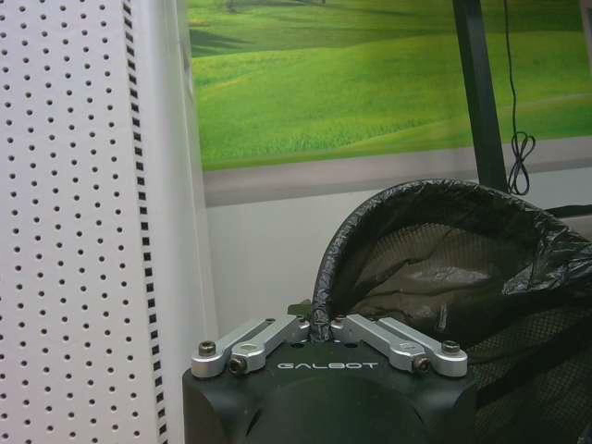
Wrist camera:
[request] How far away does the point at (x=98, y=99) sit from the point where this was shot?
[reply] 32.6 centimeters
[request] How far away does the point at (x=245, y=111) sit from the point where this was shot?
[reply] 84.7 centimeters
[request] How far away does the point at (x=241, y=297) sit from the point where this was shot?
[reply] 81.4 centimeters
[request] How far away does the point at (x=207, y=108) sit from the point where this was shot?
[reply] 83.6 centimeters
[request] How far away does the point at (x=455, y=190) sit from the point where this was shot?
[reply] 25.4 centimeters
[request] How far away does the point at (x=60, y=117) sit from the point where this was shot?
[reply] 32.0 centimeters
